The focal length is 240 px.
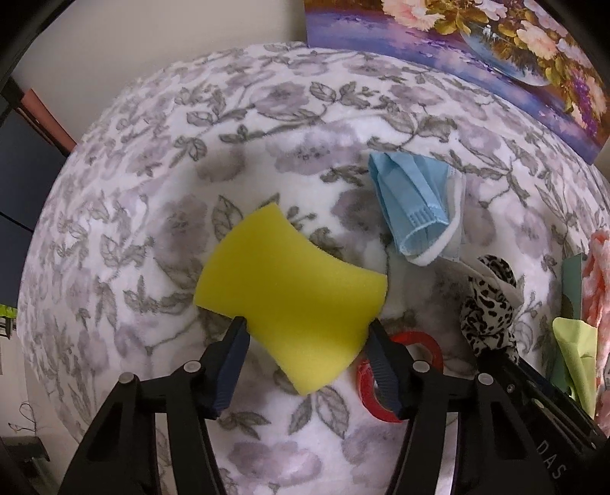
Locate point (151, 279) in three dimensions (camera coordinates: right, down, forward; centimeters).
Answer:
(-12.7, 1.5, 16.6)

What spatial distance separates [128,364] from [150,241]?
11.3 cm

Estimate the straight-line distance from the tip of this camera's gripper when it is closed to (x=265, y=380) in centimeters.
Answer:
4.9

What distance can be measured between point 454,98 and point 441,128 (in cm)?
10.2

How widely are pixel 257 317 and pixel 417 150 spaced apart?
0.187 metres

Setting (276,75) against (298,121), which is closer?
(298,121)

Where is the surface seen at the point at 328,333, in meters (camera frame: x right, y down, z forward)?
(0.012, 0.036, 0.113)

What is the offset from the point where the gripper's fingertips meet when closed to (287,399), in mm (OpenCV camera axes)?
(-11, 54, 1)

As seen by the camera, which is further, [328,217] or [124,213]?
[124,213]

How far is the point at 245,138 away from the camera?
0.198 m

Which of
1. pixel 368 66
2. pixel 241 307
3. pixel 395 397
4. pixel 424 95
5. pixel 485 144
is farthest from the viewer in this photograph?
pixel 368 66

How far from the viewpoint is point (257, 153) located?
0.581 feet

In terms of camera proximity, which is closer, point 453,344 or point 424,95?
point 453,344

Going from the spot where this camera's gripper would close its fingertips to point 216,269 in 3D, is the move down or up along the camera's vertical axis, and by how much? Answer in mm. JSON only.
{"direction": "up", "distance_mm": 30}

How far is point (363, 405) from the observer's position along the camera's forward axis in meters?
0.125

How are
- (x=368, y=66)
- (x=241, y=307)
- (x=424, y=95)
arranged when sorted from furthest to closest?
(x=368, y=66), (x=424, y=95), (x=241, y=307)

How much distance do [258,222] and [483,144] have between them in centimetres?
23.3

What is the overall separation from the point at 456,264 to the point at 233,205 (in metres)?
0.162

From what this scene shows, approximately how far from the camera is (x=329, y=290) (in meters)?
0.118

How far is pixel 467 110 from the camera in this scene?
0.186 m

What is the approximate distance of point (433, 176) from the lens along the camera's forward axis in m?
0.124

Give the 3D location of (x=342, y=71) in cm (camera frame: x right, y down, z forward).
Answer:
(4.9, -24.2, 22.1)

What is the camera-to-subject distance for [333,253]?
15.6 cm

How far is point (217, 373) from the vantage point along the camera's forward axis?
2.89 inches

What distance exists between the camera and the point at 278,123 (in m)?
0.198

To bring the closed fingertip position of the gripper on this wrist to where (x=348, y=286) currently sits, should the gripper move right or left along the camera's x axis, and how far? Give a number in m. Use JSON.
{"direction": "right", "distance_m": 0.023}

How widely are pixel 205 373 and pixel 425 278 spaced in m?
0.141
